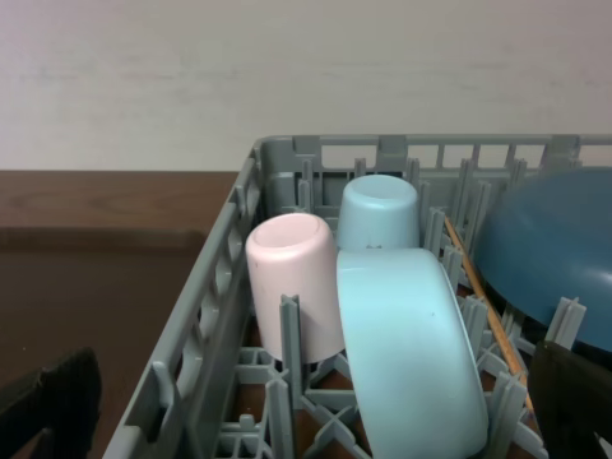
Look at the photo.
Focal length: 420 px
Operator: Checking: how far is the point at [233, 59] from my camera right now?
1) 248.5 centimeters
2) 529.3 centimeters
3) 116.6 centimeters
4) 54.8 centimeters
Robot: 4) 54.8 centimeters
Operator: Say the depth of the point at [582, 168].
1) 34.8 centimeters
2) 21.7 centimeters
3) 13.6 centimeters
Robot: 1) 34.8 centimeters
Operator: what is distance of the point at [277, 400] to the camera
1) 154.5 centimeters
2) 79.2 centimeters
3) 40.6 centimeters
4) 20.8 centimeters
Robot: 4) 20.8 centimeters
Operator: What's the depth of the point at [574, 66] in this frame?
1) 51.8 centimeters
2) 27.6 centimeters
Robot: 1) 51.8 centimeters
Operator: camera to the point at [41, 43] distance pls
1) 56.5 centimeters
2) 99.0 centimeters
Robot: 1) 56.5 centimeters
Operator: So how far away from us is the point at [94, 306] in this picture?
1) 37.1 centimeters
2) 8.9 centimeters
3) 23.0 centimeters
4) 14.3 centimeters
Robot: 1) 37.1 centimeters
